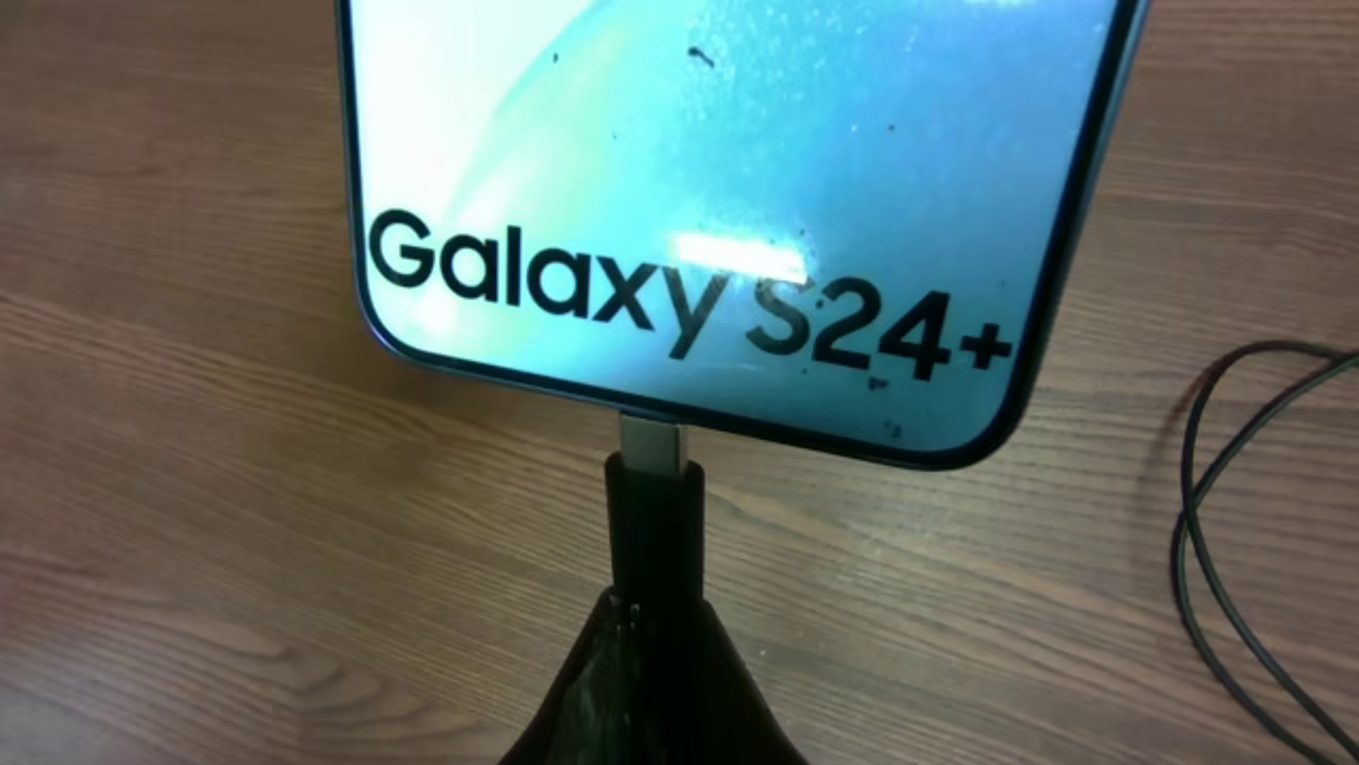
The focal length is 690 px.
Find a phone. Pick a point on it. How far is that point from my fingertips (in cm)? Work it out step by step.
Where the fingertips would meet: at (671, 633), depth ≈ 9.5 cm
Phone: at (718, 205), depth ≈ 6.3 cm
Ahead = object depth - fingertip depth = 6.3 - 9.5 = -3.2 cm
Right of the fingertips ≈ 0.4 cm
Down from the fingertips ≈ -5.1 cm
Distance = √(ahead² + right² + down²) = √((-3.2)² + 0.4² + (-5.1)²) = 6.0 cm
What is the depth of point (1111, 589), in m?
0.345
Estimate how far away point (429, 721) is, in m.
0.394
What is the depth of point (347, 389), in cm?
44.9
